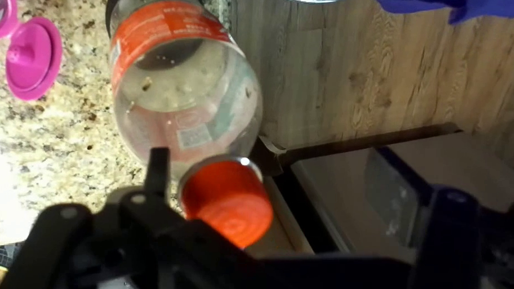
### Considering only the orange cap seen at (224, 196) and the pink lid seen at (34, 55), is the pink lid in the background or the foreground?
the background

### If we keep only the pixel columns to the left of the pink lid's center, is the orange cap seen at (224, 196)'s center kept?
no

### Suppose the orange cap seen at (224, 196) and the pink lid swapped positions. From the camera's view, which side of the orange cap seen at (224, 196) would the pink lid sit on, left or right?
right

